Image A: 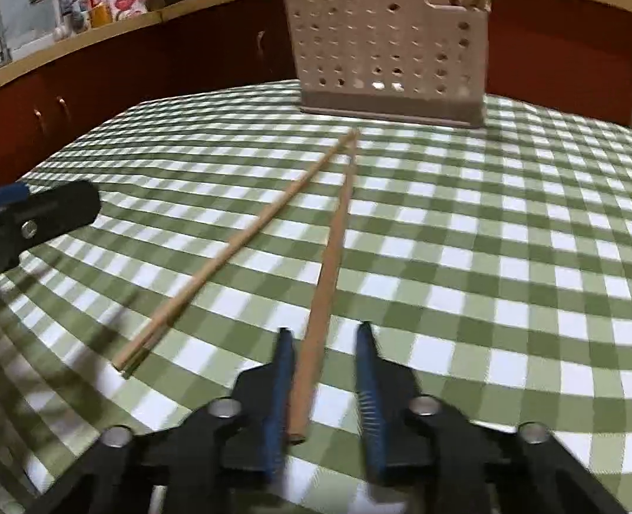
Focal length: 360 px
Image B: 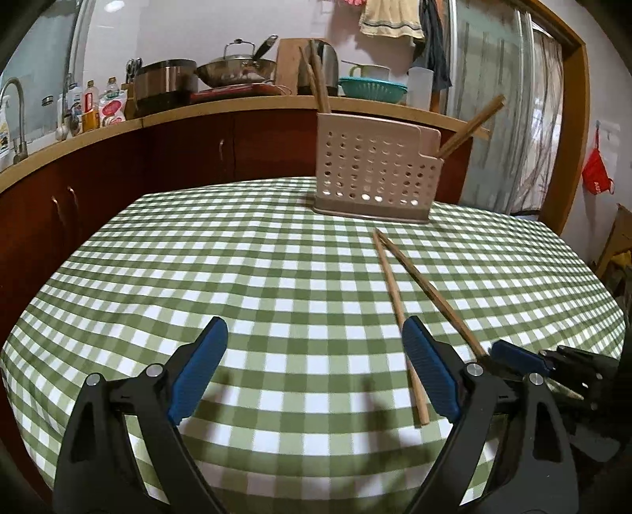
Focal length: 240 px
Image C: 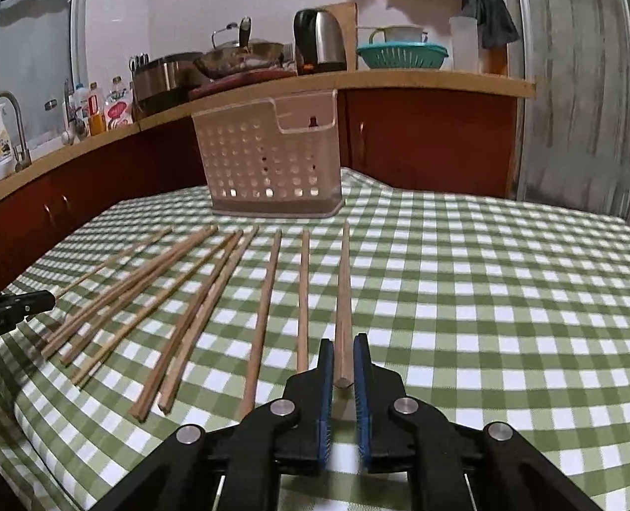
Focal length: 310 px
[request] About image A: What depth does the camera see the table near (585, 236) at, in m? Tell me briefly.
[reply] Maybe 0.157 m.
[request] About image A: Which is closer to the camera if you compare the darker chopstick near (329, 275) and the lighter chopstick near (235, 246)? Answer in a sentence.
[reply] The darker chopstick is closer.
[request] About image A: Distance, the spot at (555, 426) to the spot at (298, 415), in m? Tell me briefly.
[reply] Approximately 0.086 m.
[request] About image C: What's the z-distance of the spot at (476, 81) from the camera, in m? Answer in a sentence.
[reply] That's 0.469 m.
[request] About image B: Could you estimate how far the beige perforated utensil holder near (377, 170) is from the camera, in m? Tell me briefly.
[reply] Roughly 0.308 m from the viewpoint.
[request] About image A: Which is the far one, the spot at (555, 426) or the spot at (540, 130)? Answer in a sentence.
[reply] It would be the spot at (540, 130).
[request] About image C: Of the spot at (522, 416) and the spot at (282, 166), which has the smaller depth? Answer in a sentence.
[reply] It looks like the spot at (522, 416) is nearer.
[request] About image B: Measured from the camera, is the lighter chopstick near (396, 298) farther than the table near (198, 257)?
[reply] no
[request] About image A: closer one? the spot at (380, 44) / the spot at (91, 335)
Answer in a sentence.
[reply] It looks like the spot at (91, 335) is nearer.
